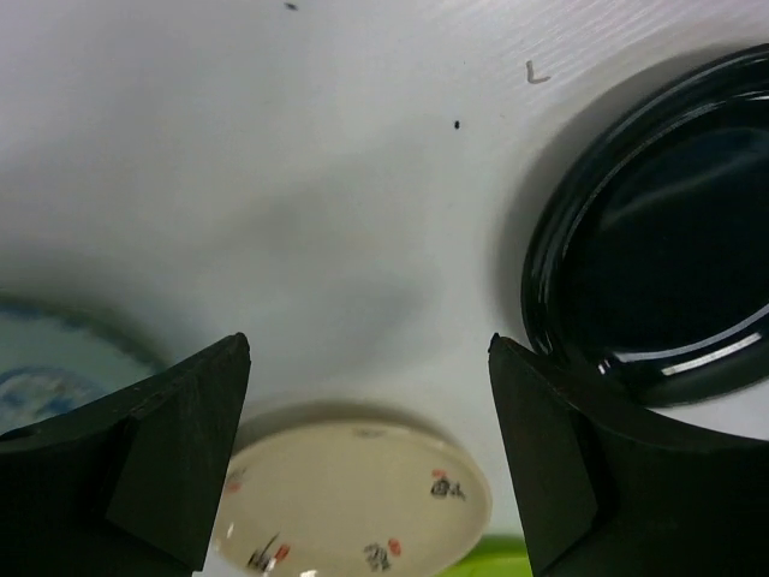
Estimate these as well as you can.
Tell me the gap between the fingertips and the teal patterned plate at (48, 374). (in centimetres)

14.9 cm

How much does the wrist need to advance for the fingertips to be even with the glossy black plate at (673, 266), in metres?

0.045 m

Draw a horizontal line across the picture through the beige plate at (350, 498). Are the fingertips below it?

no

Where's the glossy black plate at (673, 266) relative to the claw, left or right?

right

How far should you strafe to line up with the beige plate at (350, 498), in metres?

0.015 m left

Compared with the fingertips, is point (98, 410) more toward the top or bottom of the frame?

bottom

